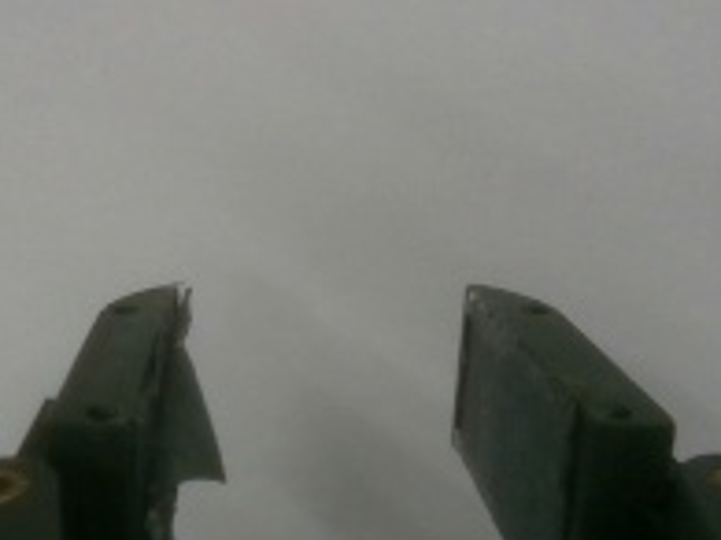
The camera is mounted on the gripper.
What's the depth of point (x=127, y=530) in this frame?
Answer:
70 millimeters
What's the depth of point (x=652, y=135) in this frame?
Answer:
176 millimeters
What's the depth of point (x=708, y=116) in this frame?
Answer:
178 millimeters
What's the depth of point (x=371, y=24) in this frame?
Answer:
183 millimeters
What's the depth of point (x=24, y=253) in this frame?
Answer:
157 millimeters
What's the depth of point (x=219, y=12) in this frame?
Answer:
182 millimeters
